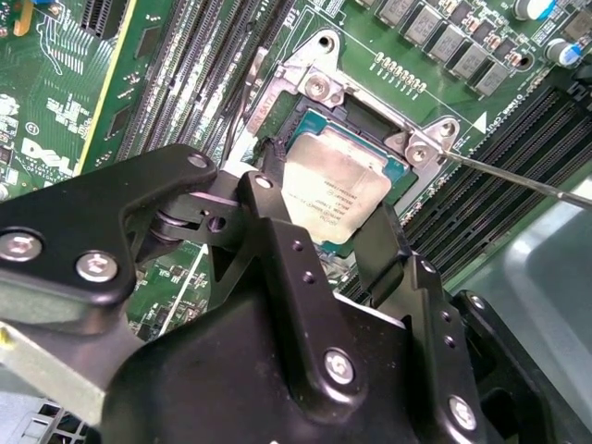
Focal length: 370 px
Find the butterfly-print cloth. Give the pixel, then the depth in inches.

I can't see the butterfly-print cloth here.

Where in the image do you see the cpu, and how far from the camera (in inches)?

(335, 185), 5.8 inches

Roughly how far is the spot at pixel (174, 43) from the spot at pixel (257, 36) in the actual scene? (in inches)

Around 1.1 inches, point to point.

